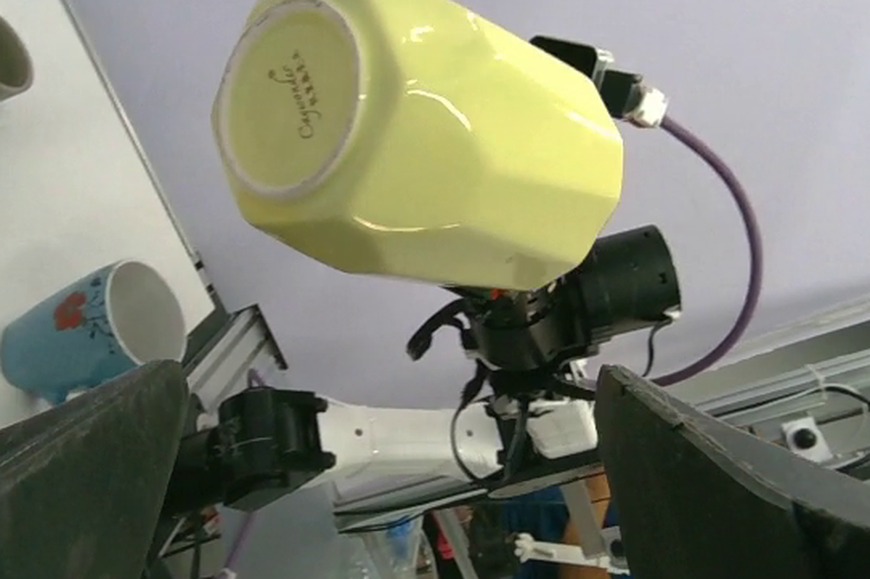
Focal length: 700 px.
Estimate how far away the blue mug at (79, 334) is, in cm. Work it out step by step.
Real size: about 12.3 cm
Edges: (0, 364), (177, 299)
Apparent size = sqrt((177 - 0)^2 + (364 - 299)^2) = 189 px
Depth = focal length * real size / apparent size = 700 * 12.3 / 189 = 45.6 cm
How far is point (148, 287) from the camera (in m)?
0.49
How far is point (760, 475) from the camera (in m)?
0.08
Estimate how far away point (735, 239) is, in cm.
81.1
